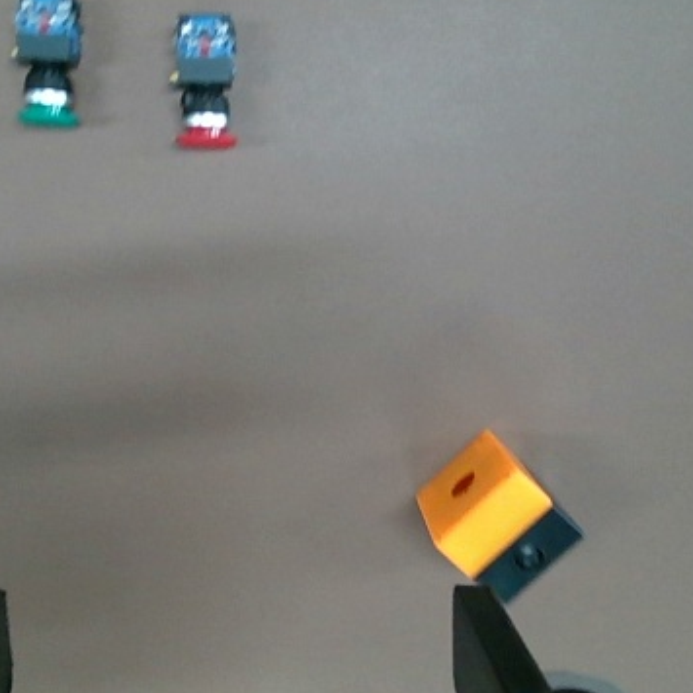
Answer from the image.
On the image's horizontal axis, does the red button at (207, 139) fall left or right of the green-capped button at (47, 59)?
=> right
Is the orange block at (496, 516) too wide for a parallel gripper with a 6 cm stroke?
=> yes
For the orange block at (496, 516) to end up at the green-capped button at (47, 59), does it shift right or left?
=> left
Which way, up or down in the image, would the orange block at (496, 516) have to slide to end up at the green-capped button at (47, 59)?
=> up
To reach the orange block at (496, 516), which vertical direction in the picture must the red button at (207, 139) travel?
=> down
